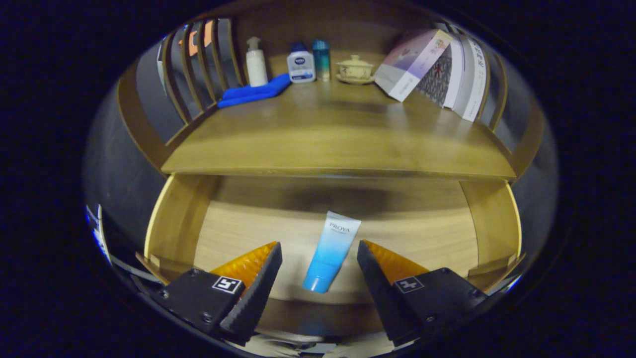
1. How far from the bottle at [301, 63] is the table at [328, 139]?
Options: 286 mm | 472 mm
286 mm
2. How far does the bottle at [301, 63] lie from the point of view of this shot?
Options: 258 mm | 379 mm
258 mm
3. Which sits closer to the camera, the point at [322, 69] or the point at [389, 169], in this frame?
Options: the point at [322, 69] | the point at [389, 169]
the point at [389, 169]
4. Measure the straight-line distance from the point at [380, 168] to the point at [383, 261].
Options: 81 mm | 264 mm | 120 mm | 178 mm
81 mm
